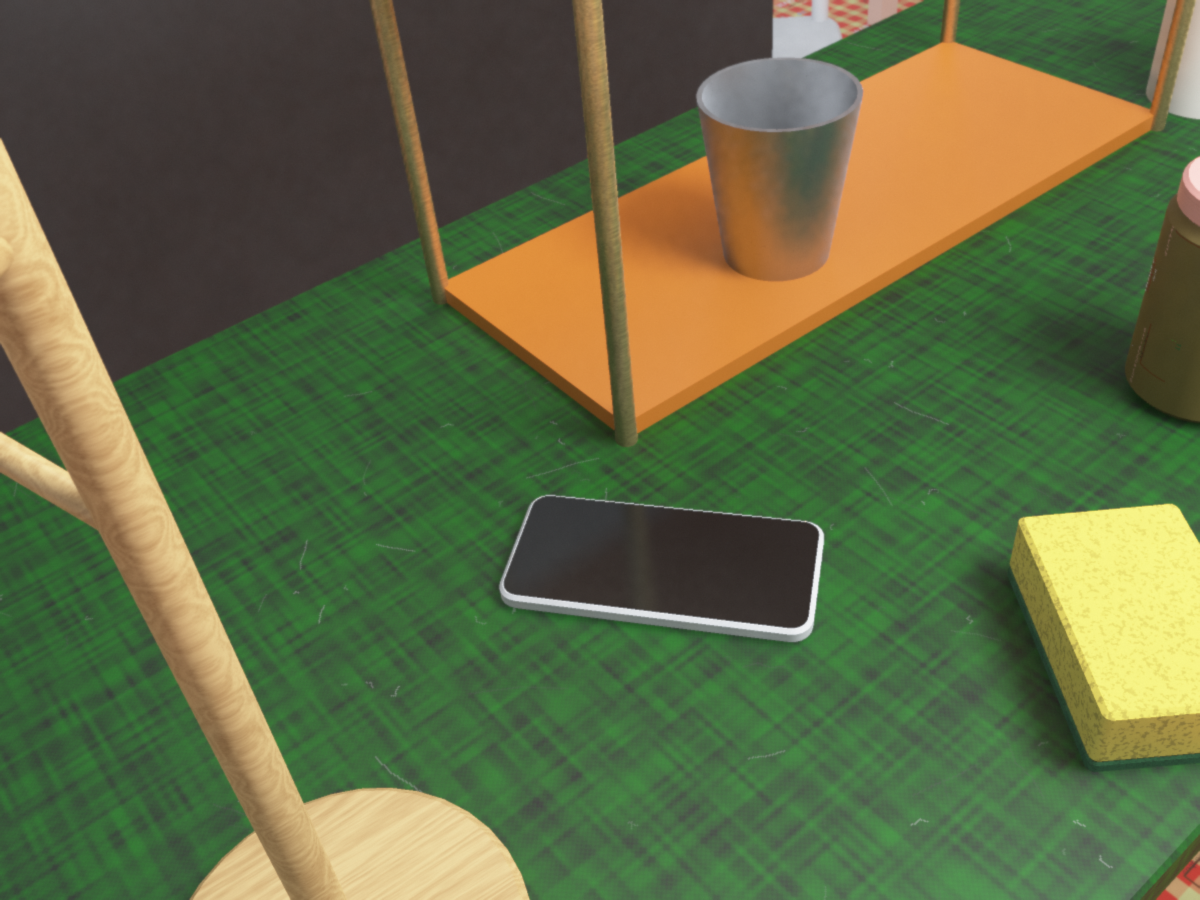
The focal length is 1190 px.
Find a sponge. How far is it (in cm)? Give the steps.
Location: (1117, 629)
Edge pixels: (1099, 511), (1121, 769)
Span in the image = √((1121 - 1099)² + (769 - 511)²) = 259 px
True span ≈ 10.9 cm
Depth = focal length · true span / span in the image = 1190 · 10.9 / 259 = 50.1 cm
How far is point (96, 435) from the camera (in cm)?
24.6
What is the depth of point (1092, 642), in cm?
45.5
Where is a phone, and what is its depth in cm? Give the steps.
Location: (667, 567)
Edge pixels: (514, 546), (817, 584)
Span in the image = √((817 - 514)² + (584 - 546)²) = 305 px
True span ≈ 14.0 cm
Depth = focal length · true span / span in the image = 1190 · 14.0 / 305 = 54.6 cm
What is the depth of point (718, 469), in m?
0.597
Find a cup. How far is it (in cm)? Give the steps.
Location: (778, 168)
Edge pixels: (780, 58), (780, 280)
Span in the image = 280 - 58 = 222 px
True span ≈ 12.7 cm
Depth = focal length · true span / span in the image = 1190 · 12.7 / 222 = 68.1 cm
